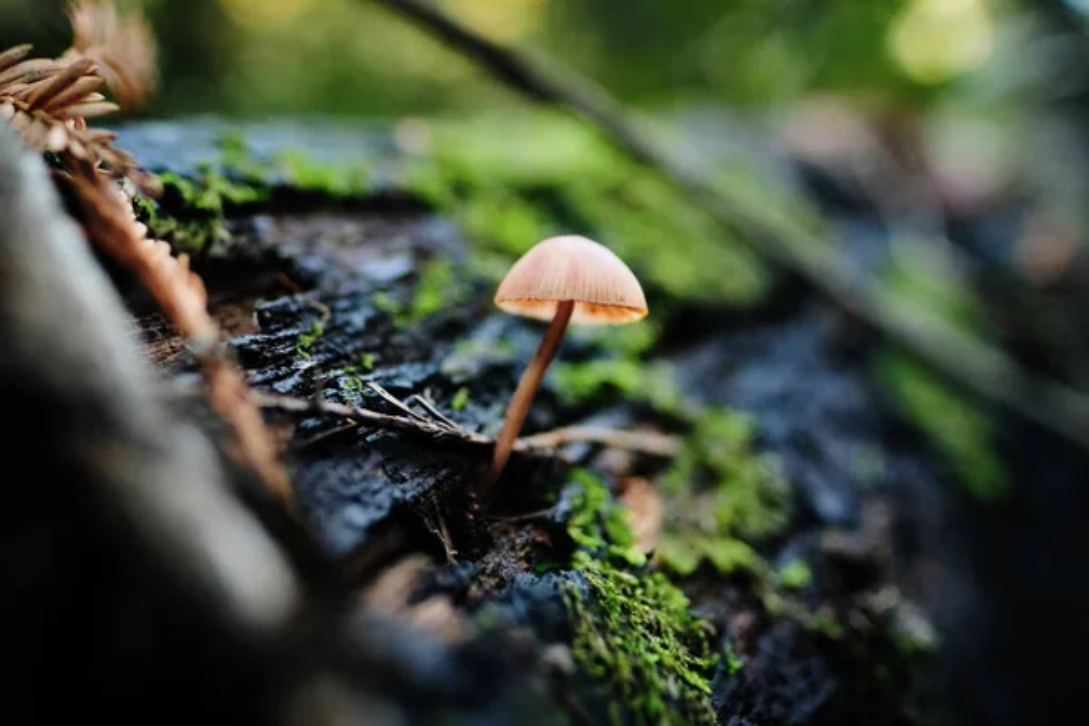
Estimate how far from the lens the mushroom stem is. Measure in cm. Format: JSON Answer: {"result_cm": 9.0}
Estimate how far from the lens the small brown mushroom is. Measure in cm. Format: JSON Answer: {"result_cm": 9.1}
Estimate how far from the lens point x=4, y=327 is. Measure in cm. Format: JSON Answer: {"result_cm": 5.3}
